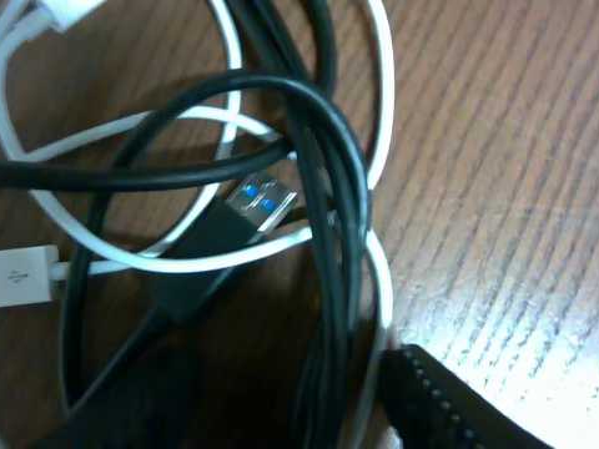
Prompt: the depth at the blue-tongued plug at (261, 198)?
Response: I'd estimate 98 mm.

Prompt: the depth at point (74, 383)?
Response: I'd estimate 94 mm.

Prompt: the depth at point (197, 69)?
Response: I'd estimate 107 mm.

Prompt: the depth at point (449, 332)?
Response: I'd estimate 102 mm.

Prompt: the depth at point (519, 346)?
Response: I'd estimate 102 mm.

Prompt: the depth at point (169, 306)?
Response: I'd estimate 95 mm.

